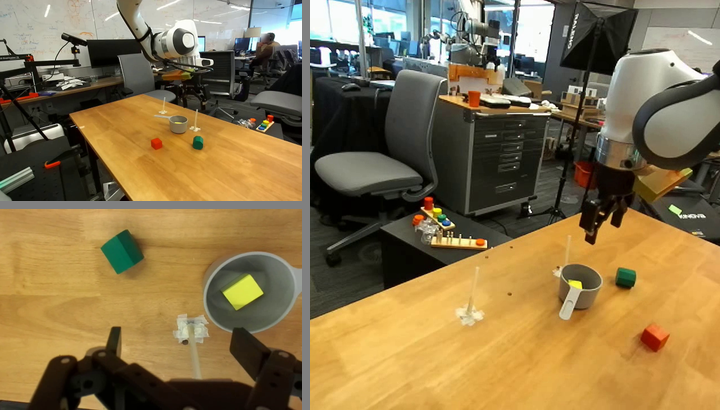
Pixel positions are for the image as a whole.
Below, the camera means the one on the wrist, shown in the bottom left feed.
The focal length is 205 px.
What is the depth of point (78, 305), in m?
0.306
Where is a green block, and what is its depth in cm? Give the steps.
Location: (122, 252)
Edge pixels: (113, 237), (132, 266)
Size in the image = √((132 - 113)² + (266 - 237)²) = 35 px
True size ≈ 3.8 cm
Depth = focal length · true size / size in the image = 205 · 3.8 / 35 = 22.3 cm
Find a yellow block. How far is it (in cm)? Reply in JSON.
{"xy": [242, 292], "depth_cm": 22.2}
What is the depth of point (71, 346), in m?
0.335
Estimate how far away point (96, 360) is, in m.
0.109
